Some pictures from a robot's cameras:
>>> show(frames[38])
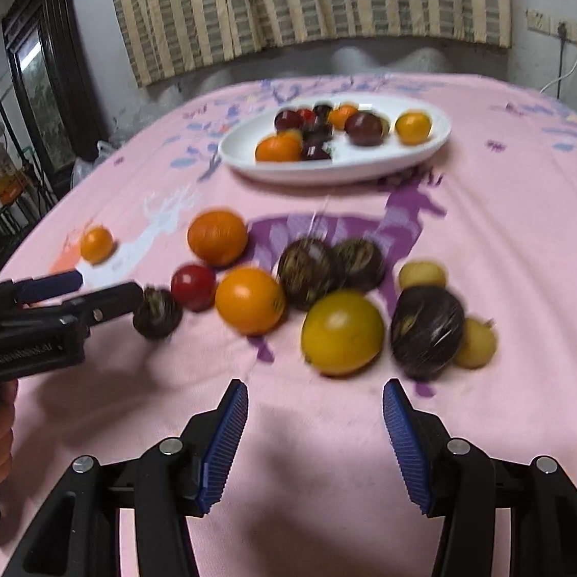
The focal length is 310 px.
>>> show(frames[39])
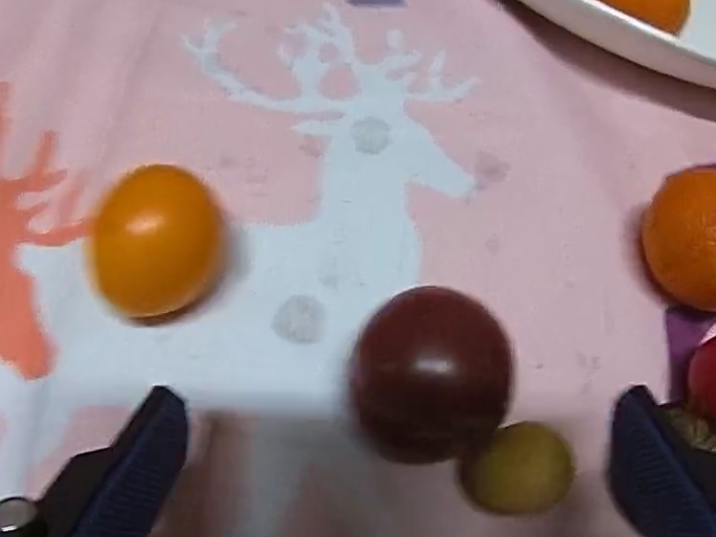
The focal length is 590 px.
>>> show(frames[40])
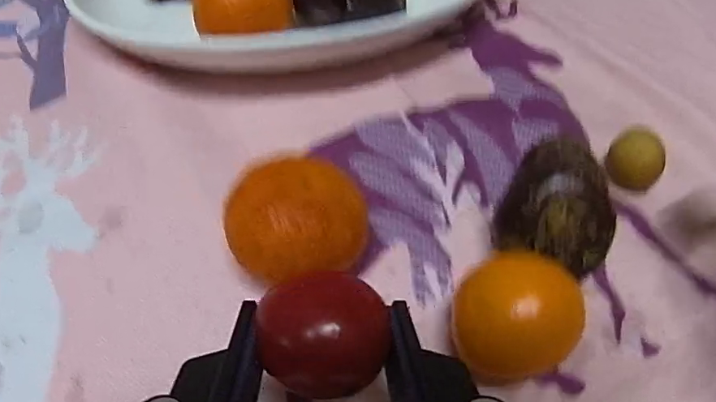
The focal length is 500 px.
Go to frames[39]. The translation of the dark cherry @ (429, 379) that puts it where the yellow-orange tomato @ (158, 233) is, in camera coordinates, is 6.2 cm left, 2.9 cm up and 1.4 cm forward.
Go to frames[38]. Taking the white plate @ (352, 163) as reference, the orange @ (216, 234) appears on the left side in the photo.
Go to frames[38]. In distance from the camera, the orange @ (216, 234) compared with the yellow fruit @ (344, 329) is farther.
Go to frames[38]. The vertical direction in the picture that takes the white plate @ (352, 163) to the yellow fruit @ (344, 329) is down.
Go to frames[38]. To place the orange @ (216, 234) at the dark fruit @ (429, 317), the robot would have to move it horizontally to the right in the image.
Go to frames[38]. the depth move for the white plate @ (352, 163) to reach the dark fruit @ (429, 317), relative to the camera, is closer
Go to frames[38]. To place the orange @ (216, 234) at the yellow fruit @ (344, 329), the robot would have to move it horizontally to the right in the image.
